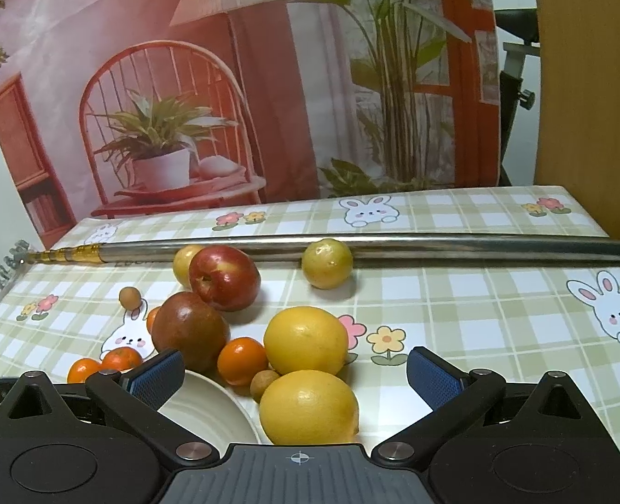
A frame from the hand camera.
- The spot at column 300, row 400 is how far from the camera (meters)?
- 0.189m
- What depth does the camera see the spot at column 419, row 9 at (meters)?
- 0.507m
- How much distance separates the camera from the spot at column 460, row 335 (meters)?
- 0.268m
